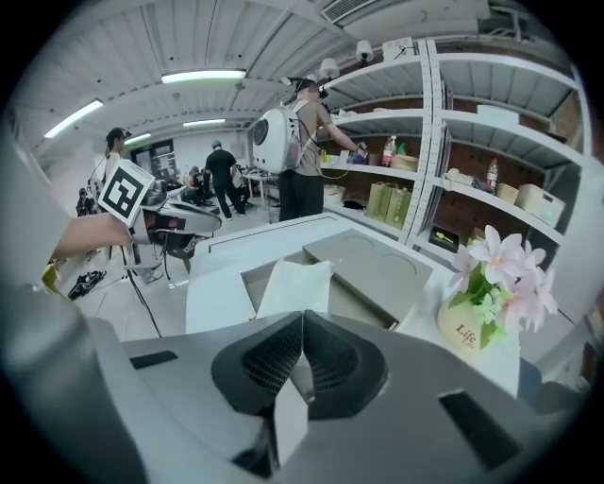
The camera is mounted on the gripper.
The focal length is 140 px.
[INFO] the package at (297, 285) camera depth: 12.8 centimetres.
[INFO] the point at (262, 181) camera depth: 314.8 centimetres.
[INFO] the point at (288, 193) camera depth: 113.9 centimetres.
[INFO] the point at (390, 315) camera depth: 16.8 centimetres.
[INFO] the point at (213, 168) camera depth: 216.5 centimetres.
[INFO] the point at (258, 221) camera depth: 265.2 centimetres.
